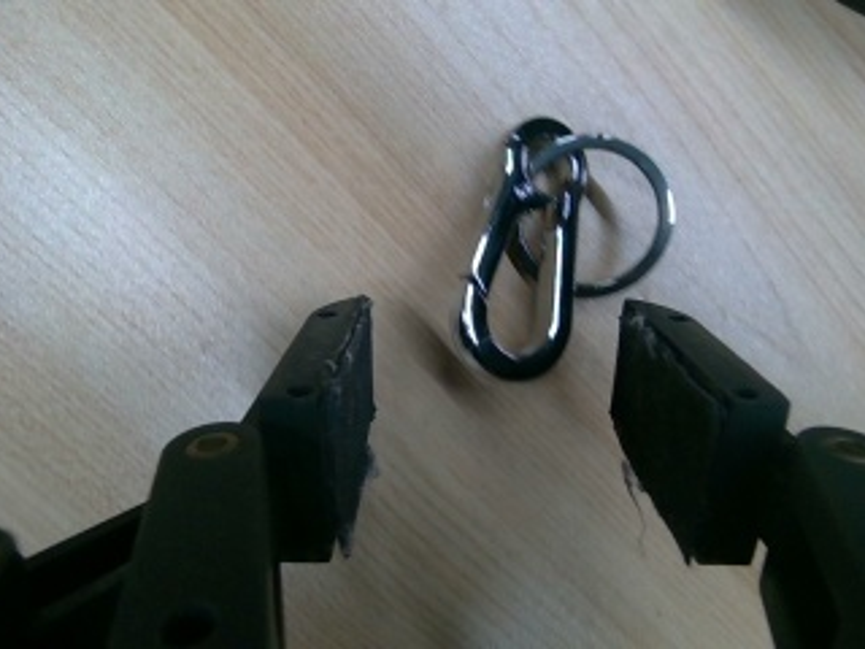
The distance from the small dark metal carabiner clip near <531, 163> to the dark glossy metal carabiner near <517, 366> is 3.7cm.
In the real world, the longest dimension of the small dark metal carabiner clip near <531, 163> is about 4.9cm.
